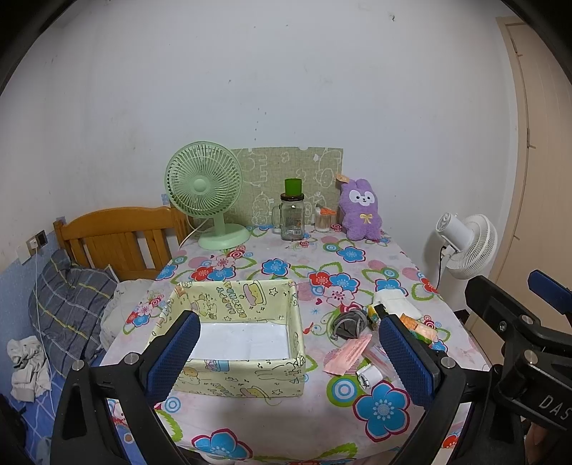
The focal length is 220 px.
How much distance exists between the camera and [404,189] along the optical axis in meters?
0.75

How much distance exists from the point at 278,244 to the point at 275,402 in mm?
477

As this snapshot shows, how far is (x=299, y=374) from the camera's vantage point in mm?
219

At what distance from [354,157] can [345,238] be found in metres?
0.29

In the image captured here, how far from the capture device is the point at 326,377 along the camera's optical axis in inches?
10.99

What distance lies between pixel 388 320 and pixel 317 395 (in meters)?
0.22

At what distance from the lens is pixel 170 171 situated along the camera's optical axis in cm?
49.0

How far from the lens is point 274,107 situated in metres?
0.61

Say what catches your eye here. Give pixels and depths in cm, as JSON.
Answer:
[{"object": "pale-yellow cartoon-print box", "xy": [235, 336], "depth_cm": 33.9}]

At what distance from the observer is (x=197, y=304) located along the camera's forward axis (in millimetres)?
342

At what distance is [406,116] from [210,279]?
85.3 cm

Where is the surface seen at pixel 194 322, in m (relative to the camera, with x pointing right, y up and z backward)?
(-0.048, -0.037, -0.101)

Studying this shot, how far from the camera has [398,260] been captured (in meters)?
0.56

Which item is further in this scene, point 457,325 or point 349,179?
point 349,179

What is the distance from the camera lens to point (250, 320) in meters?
0.36

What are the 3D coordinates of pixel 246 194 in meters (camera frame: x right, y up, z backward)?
(-0.150, 0.198, -0.752)

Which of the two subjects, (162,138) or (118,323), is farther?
(162,138)
